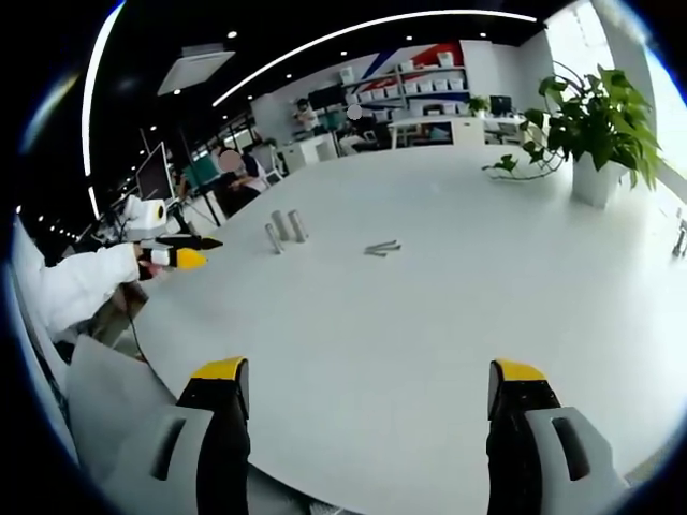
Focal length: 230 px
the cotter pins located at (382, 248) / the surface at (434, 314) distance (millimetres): 157
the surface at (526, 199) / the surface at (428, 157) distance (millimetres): 477
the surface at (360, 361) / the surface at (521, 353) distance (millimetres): 166
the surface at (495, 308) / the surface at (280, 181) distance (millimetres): 1065
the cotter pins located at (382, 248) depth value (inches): 14
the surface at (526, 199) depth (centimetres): 39
